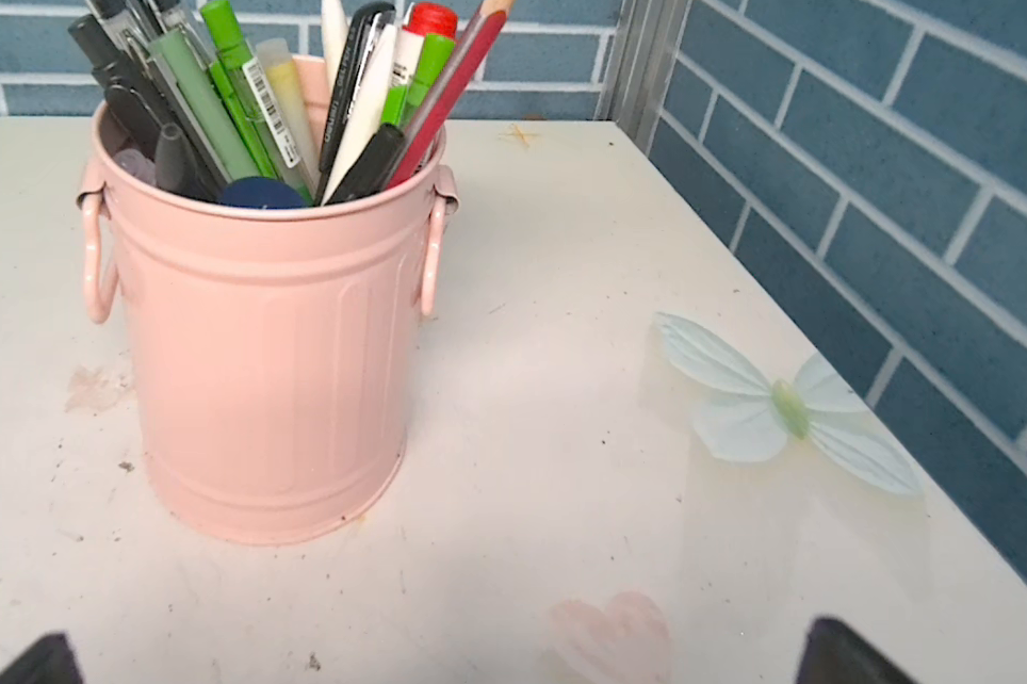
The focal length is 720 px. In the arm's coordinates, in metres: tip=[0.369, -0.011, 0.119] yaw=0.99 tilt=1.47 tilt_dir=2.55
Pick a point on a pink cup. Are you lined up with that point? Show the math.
Pink cup: pixel (273, 303)
Going straight down, the gripper lands: below the image
Gap right in the image: about -0.034 m
Gap up in the image: about 0.089 m
Image right, in the arm's axes = (cos(yaw), sin(yaw)) = (cos(0.99), sin(0.99)) = (0.549, 0.836)
Image up, in the arm's axes = (-sin(yaw), cos(yaw)) = (-0.836, 0.549)
Move = gap right * image right + gap up * image up = -0.034 * (0.549, 0.836) + 0.089 * (-0.836, 0.549) = (-0.093, 0.020) m
Target = tip + move = (0.369, -0.011) + (-0.093, 0.020) = (0.276, 0.009) m
Length of the move = sqrt((-0.093)^2 + 0.020^2) = 0.095 m
Lined up (within 0.02 m)? 0.095 >= 0.02, so no
